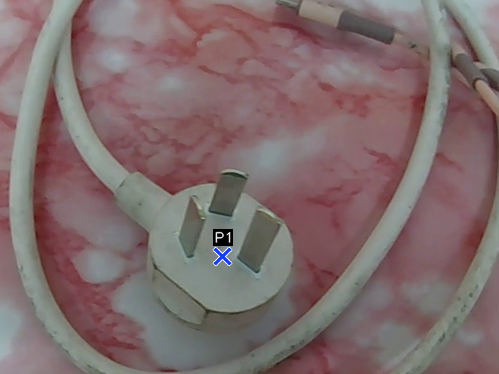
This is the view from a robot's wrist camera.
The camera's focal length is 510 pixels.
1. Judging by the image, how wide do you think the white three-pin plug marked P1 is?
3.6 cm.
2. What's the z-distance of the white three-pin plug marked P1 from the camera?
12.1 cm.
